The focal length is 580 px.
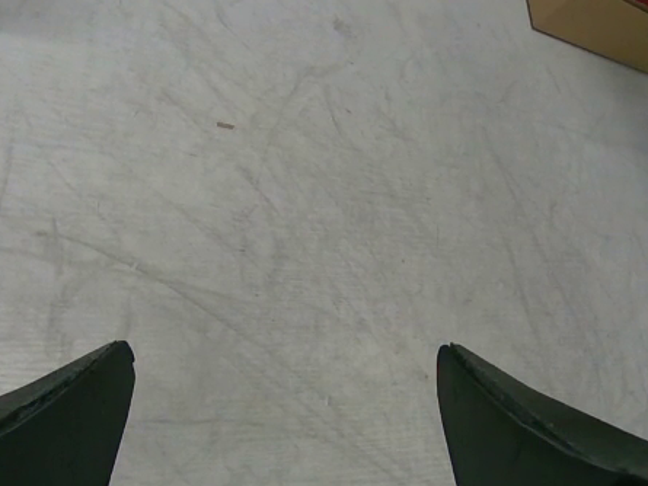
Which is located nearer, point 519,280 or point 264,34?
point 264,34

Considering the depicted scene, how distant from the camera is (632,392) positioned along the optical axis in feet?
1.436

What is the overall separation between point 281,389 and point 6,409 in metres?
0.219

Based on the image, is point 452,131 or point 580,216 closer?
point 452,131

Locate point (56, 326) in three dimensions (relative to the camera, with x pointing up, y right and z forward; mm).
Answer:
(-39, -126, 261)

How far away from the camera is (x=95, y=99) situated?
0.308 m

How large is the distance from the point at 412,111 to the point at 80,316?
269mm

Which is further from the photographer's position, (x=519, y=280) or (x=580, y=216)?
(x=580, y=216)

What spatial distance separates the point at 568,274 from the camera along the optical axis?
1.461 ft

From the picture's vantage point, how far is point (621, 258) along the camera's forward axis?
0.483 m

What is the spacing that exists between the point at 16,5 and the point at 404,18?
26.9 centimetres

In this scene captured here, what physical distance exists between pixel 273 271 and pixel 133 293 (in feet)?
0.259

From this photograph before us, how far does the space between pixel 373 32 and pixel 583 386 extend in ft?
0.981

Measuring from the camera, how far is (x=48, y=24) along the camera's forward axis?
0.309m

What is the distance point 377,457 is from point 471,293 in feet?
0.438

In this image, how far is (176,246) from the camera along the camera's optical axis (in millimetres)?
303

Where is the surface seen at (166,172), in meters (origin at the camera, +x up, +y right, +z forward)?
(0.038, -0.086, 0.314)

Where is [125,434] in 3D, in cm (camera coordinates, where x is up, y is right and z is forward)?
(-9.0, -9.3, 25.9)

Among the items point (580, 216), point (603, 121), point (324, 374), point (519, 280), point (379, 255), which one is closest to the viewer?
point (324, 374)

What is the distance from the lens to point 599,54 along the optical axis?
1.845ft

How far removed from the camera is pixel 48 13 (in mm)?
311

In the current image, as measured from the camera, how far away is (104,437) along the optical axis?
0.123 metres

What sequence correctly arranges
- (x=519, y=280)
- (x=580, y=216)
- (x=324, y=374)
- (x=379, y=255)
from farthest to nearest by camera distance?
(x=580, y=216)
(x=519, y=280)
(x=379, y=255)
(x=324, y=374)
